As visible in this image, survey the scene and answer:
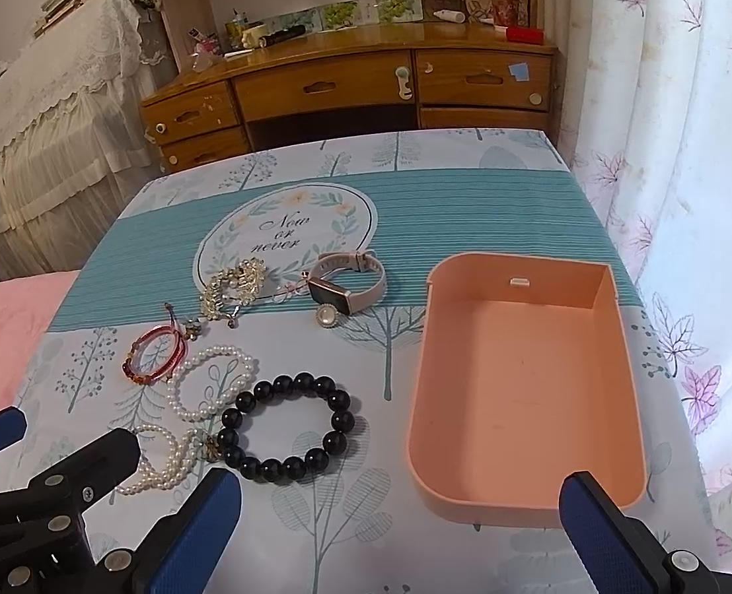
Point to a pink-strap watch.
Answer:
(347,282)

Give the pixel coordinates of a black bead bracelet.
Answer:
(288, 418)

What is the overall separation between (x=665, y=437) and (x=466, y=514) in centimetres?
15.5

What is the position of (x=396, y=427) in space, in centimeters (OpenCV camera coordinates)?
(1.9, 8.4, 25.2)

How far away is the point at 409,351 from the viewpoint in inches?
11.56

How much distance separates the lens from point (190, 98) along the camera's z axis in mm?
1034

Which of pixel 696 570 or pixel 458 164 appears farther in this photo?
pixel 458 164

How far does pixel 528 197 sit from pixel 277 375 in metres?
0.32

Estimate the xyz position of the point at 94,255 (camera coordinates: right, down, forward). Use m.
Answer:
(-0.410, -0.081, 0.514)

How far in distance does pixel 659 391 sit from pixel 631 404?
0.07 m

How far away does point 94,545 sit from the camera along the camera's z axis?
0.22 meters

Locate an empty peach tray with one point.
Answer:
(526,494)

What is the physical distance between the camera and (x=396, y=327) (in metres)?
0.31

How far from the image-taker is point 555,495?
0.20 metres

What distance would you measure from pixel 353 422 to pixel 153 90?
4.742 ft

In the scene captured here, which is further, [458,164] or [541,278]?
[458,164]

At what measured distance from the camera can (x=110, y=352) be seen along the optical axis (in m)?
0.36

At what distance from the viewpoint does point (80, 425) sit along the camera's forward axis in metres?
0.30

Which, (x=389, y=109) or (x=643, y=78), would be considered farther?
(x=389, y=109)

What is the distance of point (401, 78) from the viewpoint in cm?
92.9
